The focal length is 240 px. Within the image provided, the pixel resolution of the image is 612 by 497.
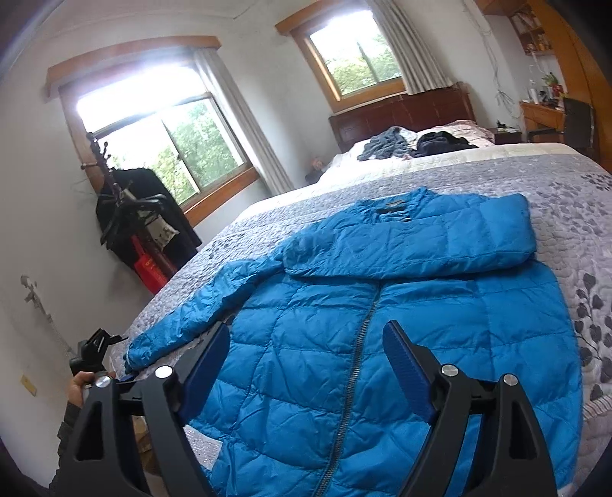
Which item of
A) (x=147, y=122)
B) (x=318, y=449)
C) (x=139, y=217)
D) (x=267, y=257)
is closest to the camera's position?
(x=318, y=449)

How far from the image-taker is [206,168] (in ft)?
6.58

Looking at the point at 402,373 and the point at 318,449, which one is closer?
the point at 402,373

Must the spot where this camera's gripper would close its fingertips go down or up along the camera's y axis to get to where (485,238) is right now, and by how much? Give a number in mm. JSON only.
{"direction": "up", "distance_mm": 65}

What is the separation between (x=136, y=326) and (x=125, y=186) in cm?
97.2

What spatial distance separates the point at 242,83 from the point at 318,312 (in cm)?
294.3

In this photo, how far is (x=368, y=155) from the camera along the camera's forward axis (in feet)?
7.30

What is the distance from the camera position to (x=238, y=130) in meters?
2.06

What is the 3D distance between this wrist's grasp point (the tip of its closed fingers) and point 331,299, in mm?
187

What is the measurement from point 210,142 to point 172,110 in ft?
1.85

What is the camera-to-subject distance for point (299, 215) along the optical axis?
0.72 meters

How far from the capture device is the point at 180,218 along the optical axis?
4.405 feet

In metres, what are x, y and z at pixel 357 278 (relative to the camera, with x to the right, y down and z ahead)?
(0.072, 0.025, 0.327)

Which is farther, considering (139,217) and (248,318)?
(139,217)

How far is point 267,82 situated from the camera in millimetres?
2485

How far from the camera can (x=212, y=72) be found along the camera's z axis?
66.99 inches

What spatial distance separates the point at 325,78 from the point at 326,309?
129.59 inches

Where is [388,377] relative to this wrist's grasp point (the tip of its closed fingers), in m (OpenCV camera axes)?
(0.072, 0.066, 0.051)

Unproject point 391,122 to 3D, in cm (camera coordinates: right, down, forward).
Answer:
(105.5, -171.0, 239.5)

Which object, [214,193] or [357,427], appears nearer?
[357,427]

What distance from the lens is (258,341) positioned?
0.31 metres

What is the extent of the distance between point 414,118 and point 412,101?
0.719ft

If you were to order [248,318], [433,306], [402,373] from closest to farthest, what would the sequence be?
[402,373], [433,306], [248,318]

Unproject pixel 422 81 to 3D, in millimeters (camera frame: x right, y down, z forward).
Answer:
(1339, -2067, 1867)

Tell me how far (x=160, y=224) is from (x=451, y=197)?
1420 millimetres

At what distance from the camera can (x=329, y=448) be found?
0.525 feet

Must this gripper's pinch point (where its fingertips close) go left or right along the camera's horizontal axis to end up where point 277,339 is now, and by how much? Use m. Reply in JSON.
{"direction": "left", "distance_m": 0.038}
